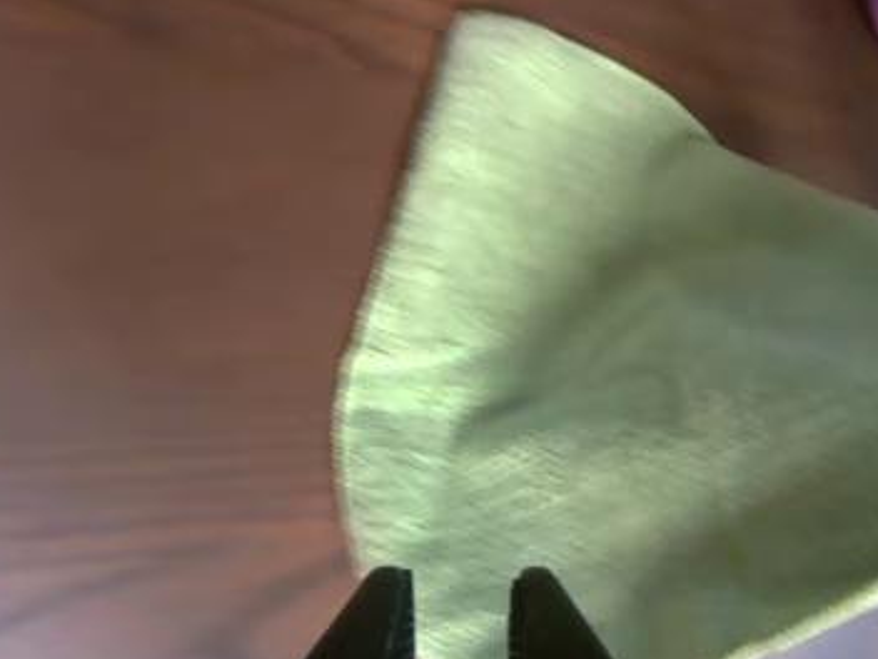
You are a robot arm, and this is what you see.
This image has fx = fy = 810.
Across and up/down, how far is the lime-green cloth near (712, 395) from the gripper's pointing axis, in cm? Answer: 10 centimeters right / 8 centimeters down
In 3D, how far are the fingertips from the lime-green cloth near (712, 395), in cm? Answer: 23 centimeters
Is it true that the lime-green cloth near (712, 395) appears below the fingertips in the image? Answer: no
